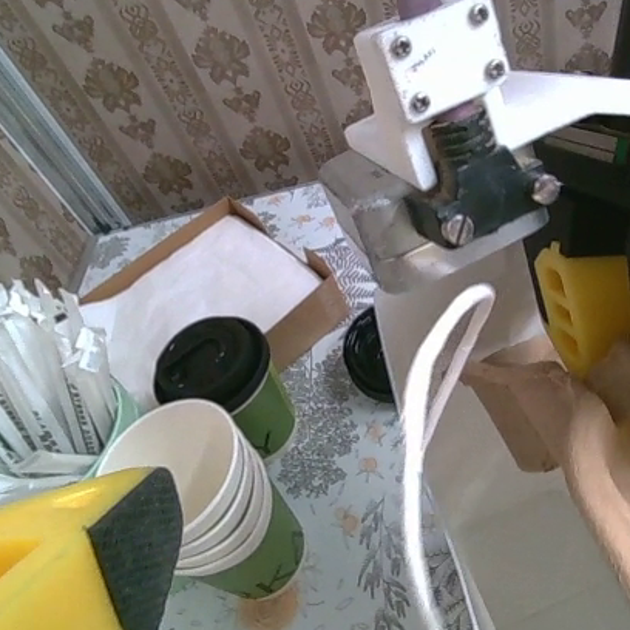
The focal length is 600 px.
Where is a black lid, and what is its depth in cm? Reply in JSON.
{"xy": [215, 362], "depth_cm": 43.4}
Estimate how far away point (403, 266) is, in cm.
11.7
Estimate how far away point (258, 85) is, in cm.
73.3
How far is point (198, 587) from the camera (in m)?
0.45
